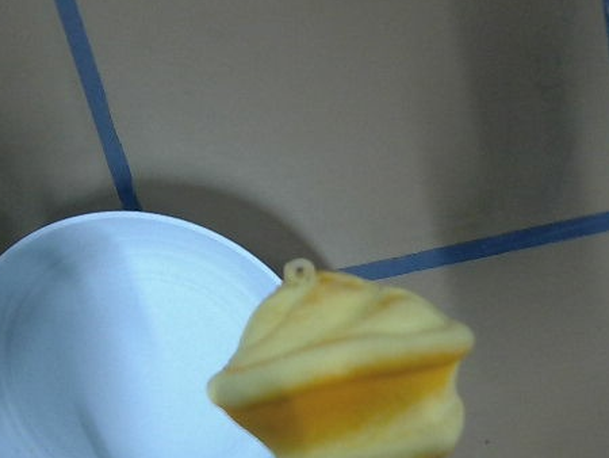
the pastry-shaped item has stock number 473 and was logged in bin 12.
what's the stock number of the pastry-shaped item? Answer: it's 473
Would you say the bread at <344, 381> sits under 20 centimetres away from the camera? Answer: yes
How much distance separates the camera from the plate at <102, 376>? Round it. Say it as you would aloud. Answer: thirty-five centimetres
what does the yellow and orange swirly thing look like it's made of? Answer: it looks like soft foam or squishy rubber.
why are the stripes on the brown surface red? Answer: they aren't red, they're blue
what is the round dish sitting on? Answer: it's sitting on a brownish surface marked with blue lines.
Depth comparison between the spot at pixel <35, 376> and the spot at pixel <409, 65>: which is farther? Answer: the spot at pixel <35, 376>
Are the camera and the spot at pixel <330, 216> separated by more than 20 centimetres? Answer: yes
